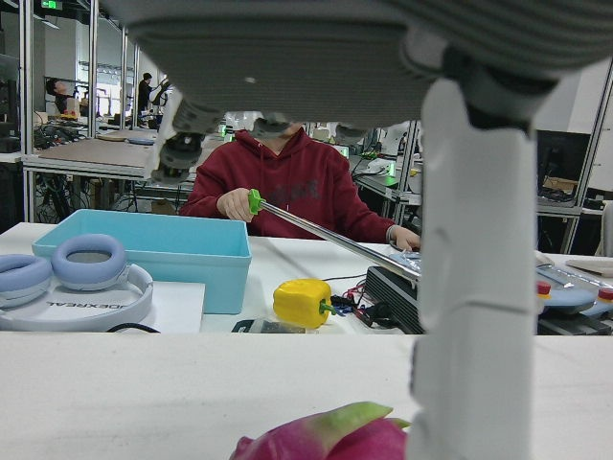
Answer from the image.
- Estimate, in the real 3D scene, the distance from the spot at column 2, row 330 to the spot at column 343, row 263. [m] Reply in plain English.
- 0.751 m
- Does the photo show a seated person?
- yes
